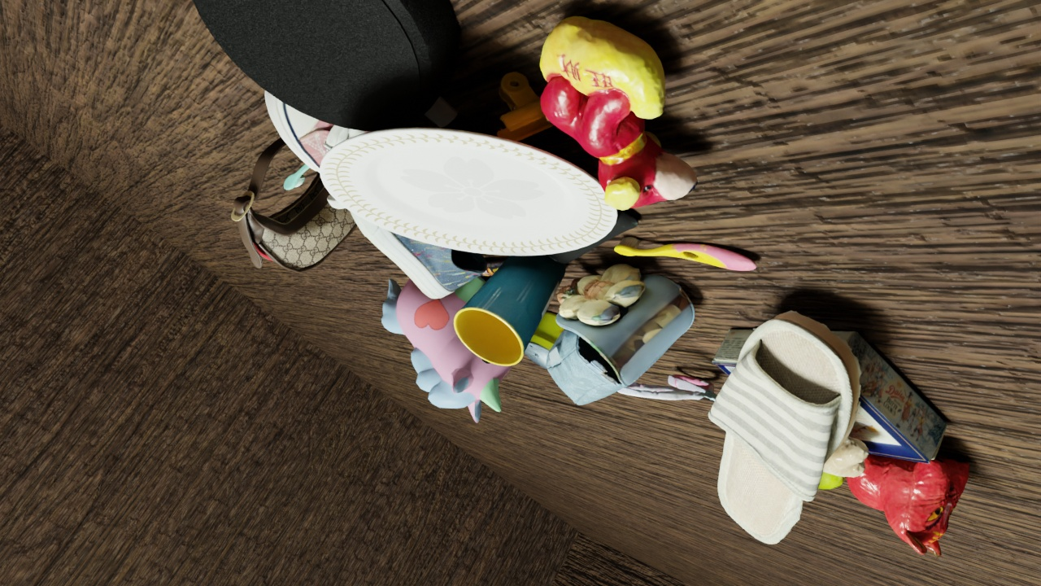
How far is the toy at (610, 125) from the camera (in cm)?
47.9
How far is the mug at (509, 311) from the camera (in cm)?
76.2
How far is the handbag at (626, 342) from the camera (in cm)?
74.5
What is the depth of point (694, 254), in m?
0.616
